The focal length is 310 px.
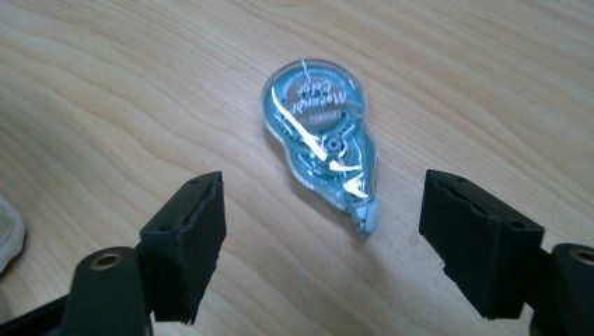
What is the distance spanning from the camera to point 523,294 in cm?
6.6

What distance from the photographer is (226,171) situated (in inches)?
5.61

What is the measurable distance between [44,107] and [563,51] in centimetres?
29.3

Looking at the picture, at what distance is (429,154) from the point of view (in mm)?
148

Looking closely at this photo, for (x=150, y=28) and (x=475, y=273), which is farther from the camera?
(x=150, y=28)

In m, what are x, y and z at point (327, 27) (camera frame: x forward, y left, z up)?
(0.186, -0.019, 0.086)

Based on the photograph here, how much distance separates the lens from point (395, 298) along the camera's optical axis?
4.70 inches

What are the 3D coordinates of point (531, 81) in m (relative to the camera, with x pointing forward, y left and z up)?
(0.168, -0.131, 0.048)

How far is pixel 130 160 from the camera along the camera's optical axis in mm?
145

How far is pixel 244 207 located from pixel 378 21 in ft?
0.465

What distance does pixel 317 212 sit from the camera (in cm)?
13.4

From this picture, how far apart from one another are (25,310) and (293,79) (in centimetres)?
14.6

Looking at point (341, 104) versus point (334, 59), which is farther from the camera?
point (334, 59)

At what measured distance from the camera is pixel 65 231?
130 millimetres

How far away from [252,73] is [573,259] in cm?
15.2

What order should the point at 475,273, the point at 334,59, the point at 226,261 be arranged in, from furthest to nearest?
1. the point at 334,59
2. the point at 226,261
3. the point at 475,273

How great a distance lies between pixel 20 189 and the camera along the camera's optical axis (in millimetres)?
138
